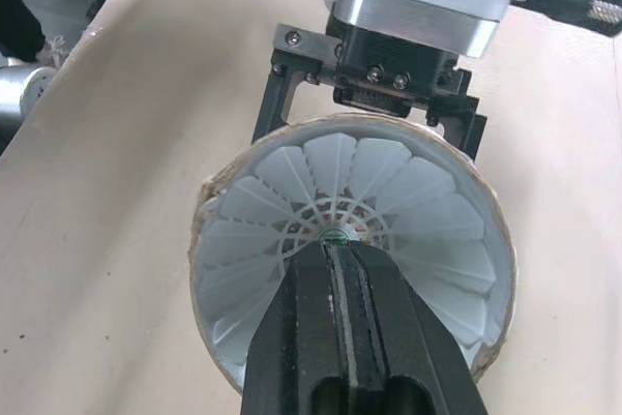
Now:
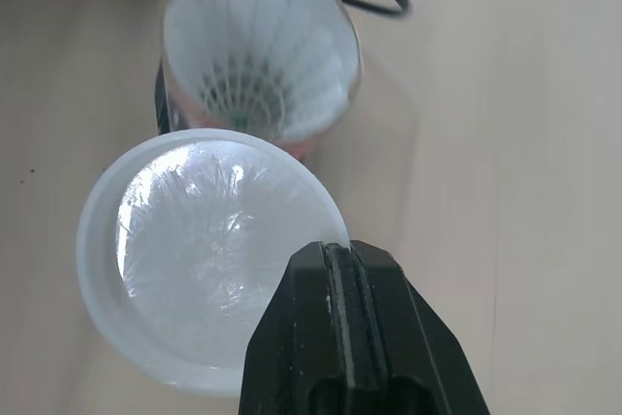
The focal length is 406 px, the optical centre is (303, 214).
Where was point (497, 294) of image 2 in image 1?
out of view
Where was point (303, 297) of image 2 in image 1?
on the gripper
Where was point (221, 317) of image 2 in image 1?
out of view
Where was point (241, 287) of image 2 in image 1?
out of view
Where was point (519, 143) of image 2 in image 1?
out of view
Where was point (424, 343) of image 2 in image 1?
on the gripper
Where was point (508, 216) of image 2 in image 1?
out of view
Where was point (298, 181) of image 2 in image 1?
moved
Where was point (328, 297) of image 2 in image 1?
on the gripper
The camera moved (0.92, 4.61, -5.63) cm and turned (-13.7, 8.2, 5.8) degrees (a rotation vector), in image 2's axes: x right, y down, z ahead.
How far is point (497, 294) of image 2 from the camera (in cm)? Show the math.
Same point in image 1: out of view, so can't triangulate
Depth: about 29.9 cm
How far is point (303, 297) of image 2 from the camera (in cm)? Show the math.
Same point in image 1: it moves with the camera, so can't triangulate
Depth: about 6.8 cm
